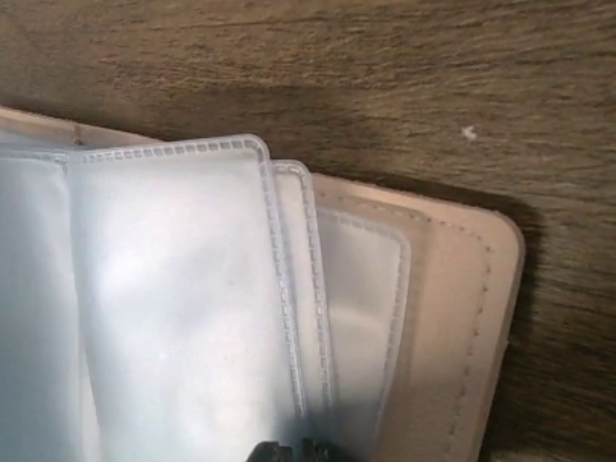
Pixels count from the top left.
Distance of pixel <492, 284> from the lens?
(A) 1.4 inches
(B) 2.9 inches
(B) 2.9 inches
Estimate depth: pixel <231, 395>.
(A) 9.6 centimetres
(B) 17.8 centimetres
(A) 9.6 centimetres
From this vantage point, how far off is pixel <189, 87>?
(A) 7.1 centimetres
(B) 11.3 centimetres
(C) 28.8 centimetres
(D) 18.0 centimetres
(B) 11.3 centimetres
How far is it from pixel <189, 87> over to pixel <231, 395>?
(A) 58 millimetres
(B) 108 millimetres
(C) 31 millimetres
(A) 58 millimetres
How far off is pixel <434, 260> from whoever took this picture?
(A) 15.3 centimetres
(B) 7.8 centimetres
(B) 7.8 centimetres
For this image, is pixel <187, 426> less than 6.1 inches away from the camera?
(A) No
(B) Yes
(B) Yes
